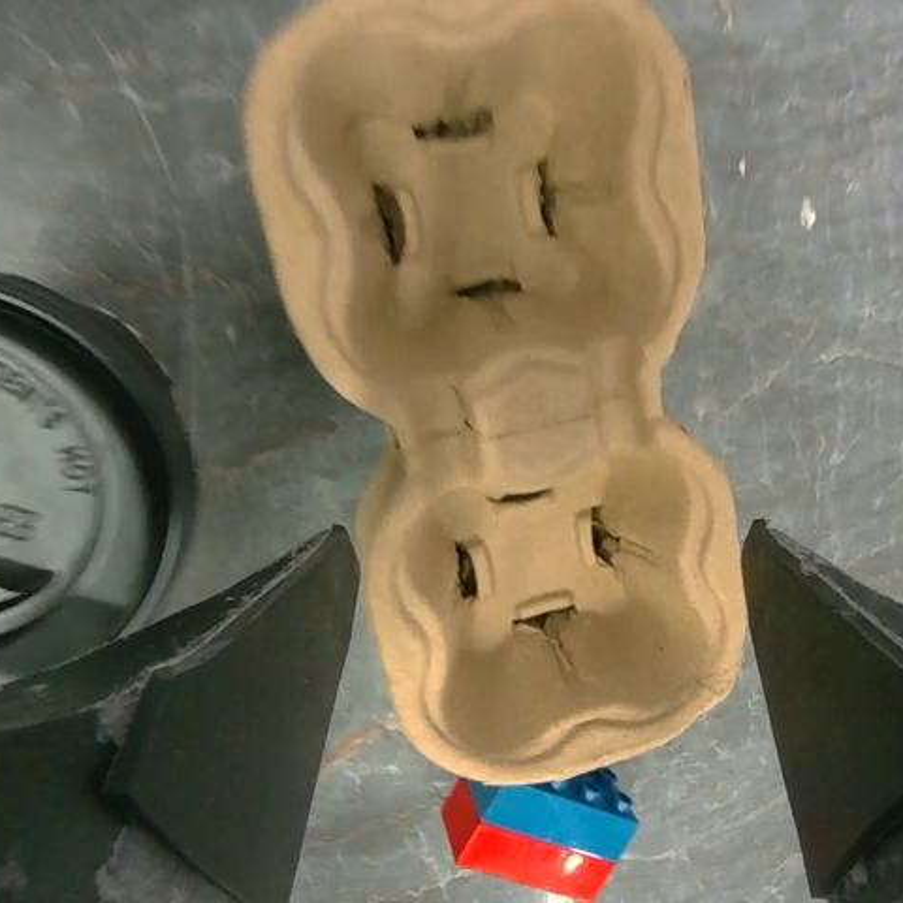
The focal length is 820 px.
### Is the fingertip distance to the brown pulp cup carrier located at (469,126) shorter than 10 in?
yep

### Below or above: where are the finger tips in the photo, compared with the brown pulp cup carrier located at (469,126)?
below

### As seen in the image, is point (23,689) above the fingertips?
nope

